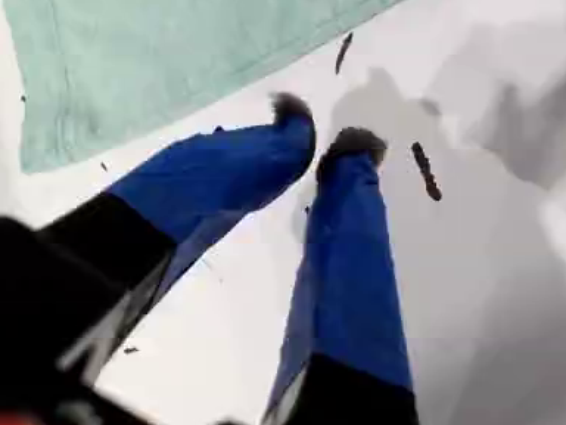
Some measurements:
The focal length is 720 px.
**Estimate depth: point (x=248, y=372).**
0.213 metres.

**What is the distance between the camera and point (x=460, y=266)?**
0.177 metres.

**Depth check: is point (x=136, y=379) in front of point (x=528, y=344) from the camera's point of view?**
No.

